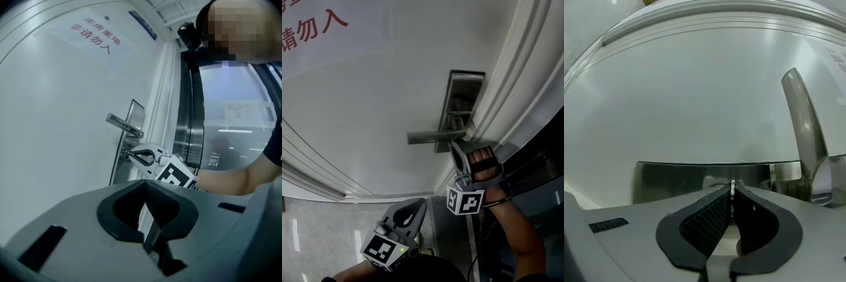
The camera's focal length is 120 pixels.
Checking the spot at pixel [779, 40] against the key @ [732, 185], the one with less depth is the key @ [732, 185].
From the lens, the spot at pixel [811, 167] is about 2.7 in away.
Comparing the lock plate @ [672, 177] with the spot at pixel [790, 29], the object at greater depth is the spot at pixel [790, 29].
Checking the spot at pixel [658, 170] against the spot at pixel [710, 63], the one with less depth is the spot at pixel [658, 170].
